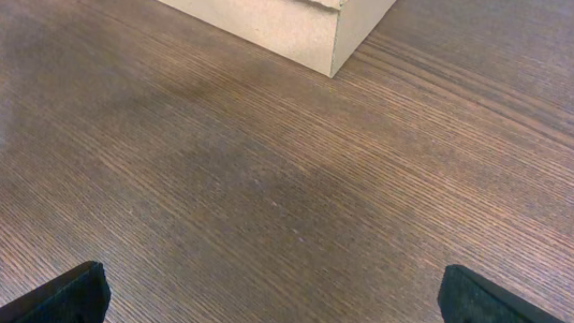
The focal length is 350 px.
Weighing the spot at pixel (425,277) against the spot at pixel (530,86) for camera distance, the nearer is the spot at pixel (425,277).
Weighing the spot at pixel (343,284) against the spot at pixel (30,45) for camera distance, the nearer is the spot at pixel (343,284).
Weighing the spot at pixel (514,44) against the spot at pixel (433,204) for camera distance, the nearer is the spot at pixel (433,204).
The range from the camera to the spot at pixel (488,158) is 22.0 centimeters.
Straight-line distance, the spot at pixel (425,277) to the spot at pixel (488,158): 8.9 centimeters.
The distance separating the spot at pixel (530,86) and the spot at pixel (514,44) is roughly 4.4 centimeters.
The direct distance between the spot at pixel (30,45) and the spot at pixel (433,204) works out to 33.6 centimeters.
